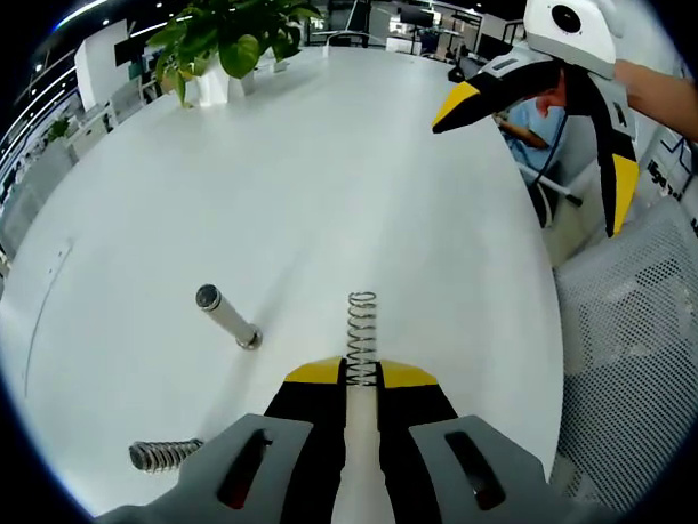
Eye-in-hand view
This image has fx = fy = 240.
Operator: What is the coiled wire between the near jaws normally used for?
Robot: It is a spring, used to store energy and push back when compressed.
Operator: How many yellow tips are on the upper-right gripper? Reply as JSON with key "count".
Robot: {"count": 2}
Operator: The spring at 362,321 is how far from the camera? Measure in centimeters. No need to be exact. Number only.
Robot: 15
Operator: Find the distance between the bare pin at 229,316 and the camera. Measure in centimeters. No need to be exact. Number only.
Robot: 10
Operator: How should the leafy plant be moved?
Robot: Hold the pot, not the leaves
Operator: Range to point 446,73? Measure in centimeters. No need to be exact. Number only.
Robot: 72
